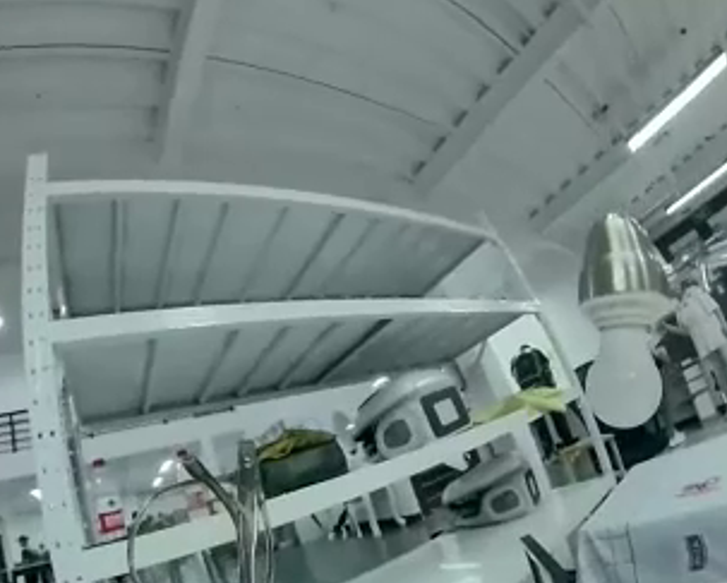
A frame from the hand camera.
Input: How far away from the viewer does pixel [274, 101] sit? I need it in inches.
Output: 77.0
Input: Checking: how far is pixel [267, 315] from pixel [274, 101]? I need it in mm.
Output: 1621
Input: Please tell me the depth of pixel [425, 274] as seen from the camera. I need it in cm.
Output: 200.9
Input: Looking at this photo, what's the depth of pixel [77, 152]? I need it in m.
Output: 1.512
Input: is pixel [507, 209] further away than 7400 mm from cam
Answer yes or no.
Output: No.
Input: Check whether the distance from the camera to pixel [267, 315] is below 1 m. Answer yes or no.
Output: Yes.
